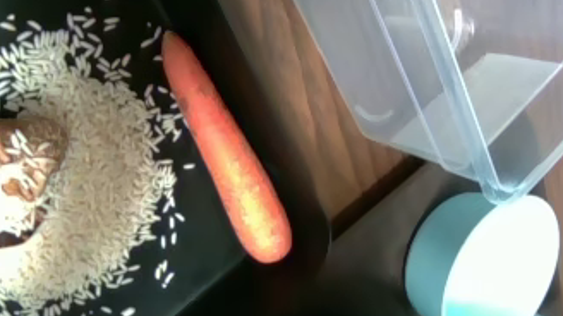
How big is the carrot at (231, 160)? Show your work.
True size ≈ 13.1 cm
Edge pixels: (173, 33), (277, 259)
Size in the image = √((277 − 173)² + (259 − 33)²) = 249 px
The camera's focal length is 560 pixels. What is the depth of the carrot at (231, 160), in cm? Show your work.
Depth = focal length × true size ÷ size in the image = 560 × 13.1 ÷ 249 = 29.5 cm
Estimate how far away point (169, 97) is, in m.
0.28
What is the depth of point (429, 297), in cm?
37.5
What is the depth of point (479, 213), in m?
0.37
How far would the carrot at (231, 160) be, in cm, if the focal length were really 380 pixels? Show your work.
Depth = focal length × true size ÷ size in the image = 380 × 13.1 ÷ 249 = 20.0 cm
